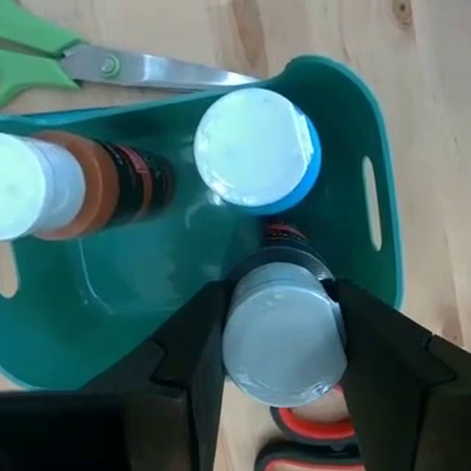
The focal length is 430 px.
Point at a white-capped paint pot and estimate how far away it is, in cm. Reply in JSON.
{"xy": [279, 332], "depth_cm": 8.7}
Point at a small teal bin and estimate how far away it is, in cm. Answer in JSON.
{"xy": [380, 196], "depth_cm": 14.3}
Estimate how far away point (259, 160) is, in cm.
9.5
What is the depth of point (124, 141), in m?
0.20
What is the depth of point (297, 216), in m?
0.19
